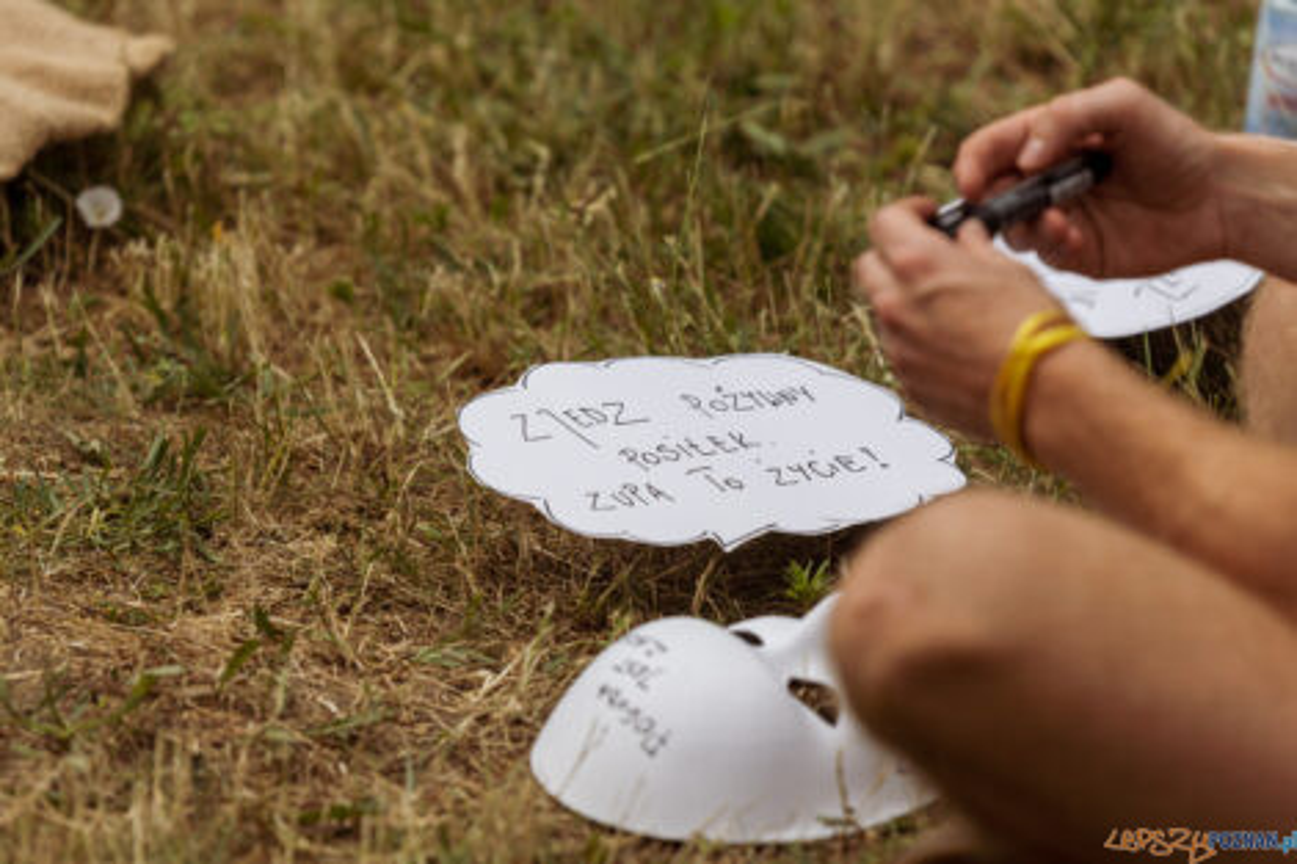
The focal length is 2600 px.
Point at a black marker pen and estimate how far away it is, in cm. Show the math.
Location: (1027, 197)
Edges: (934, 227), (1110, 164)
Span in the image = √((1110 − 934)² + (227 − 164)²) = 187 px
Physical span ≈ 9.5 cm
Distance from the camera = focal length × physical span / span in the image = 2600 × 9.5 / 187 = 132.1 cm
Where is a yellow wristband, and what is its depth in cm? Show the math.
Location: (1022, 374)
Edges: (1000, 437), (1052, 310)
Span in the image = √((1052 − 1000)² + (437 − 310)²) = 137 px
Physical span ≈ 6.2 cm
Distance from the camera = focal length × physical span / span in the image = 2600 × 6.2 / 137 = 117.7 cm
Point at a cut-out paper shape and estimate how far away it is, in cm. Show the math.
Location: (702, 448)
Edges: (464, 432), (950, 459)
Span in the image = √((950 − 464)² + (459 − 432)²) = 487 px
Physical span ≈ 27.5 cm
Distance from the camera = focal length × physical span / span in the image = 2600 × 27.5 / 487 = 146.8 cm
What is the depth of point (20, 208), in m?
1.82
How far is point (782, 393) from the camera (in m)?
1.54
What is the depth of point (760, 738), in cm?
124.0
